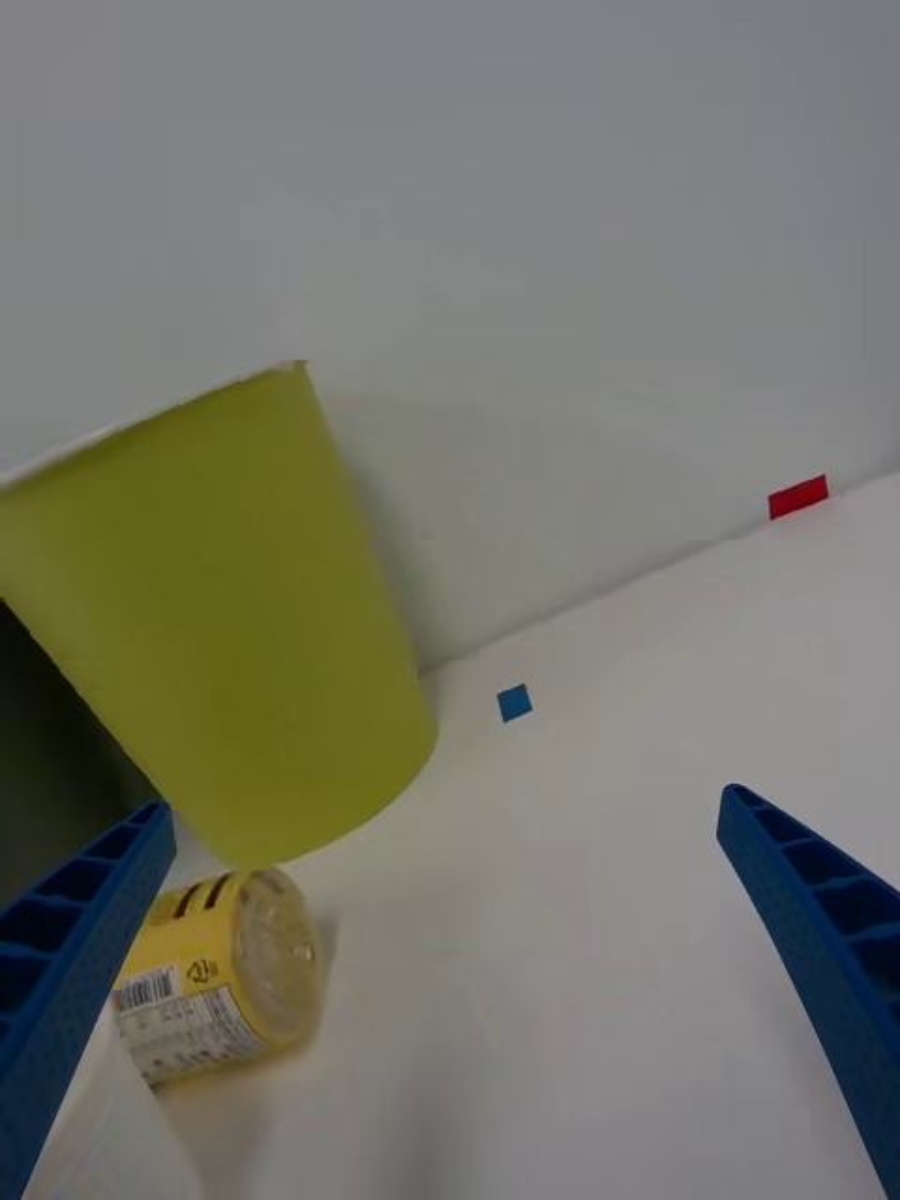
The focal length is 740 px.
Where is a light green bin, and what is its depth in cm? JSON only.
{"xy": [227, 619], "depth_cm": 34.1}
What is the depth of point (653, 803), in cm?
31.2
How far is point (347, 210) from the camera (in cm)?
45.1
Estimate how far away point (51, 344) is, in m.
0.461
